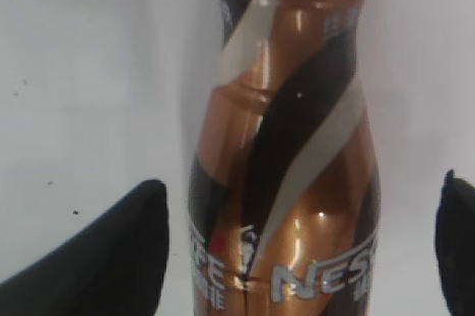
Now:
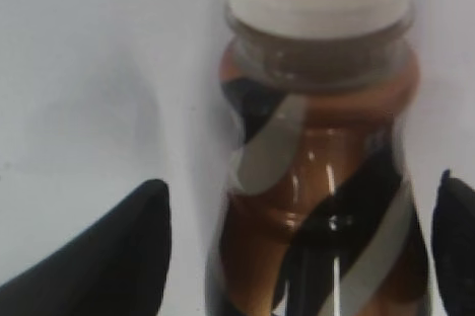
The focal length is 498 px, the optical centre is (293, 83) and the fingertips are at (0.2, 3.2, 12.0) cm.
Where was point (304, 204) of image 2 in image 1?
[274, 81]
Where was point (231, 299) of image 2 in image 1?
[212, 177]
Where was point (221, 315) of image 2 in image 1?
[207, 195]
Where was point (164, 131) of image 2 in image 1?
[163, 61]
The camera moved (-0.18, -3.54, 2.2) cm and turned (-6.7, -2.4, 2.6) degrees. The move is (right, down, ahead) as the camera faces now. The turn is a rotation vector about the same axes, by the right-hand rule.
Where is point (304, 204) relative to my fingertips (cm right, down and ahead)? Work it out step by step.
Match in image 1: (274, 81)
Lens distortion: small
Corrected for the turn = (274, 81) rotated by (6.7, 2.4, -2.6) degrees = (293, 23)
Disparity in y = 23 - 204 = -181 px
Pixels from centre = 23 - 83 = -60 px
Depth = (focal length * move down - pixels from centre * move ahead) / disparity = (498 * (-3.54) - (-60) * 2.2) / (-181) = (-1762.92 - (-132)) / (-181) = -1630.92 / (-181) = 9.0 cm
Right of the camera = (x - centre x) * depth / focal length = (304 - 293) * 9.0 / 498 = 0.2 cm
Down from the camera = (y - centre y) * depth / focal length = (204 - 83) * 9.0 / 498 = 2.2 cm
From the fingertips = (right, down, depth) - fingertips = (0.2, 2.2, 9.0) - (0.2, 3.2, 12.0) = (0.0, -1.0, -3.0) cm
Between the fingers? no
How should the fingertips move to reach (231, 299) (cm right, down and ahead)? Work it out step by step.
Match in image 1: (212, 177)
Lens distortion: small
Corrected for the turn = (212, 177) rotated by (6.7, 2.4, -2.6) degrees = (237, 120)
Disparity in y = 120 - 299 = -179 px
Pixels from centre = 120 - 83 = 37 px
Depth = (focal length * move down - pixels from centre * move ahead) / disparity = (498 * (-3.54) - 37 * 2.2) / (-179) = (-1762.92 - 81.4) / (-179) = -1844.32 / (-179) = 10.3 cm
Right of the camera = (x - centre x) * depth / focal length = (231 - 293) * 10.3 / 498 = -1.3 cm
Down from the camera = (y - centre y) * depth / focal length = (299 - 83) * 10.3 / 498 = 4.5 cm
From the fingertips = (right, down, depth) - fingertips = (-1.3, 4.5, 10.3) - (0.2, 3.2, 12.0) = (-1.5, 1.3, -1.7) cm
Between the fingers? yes
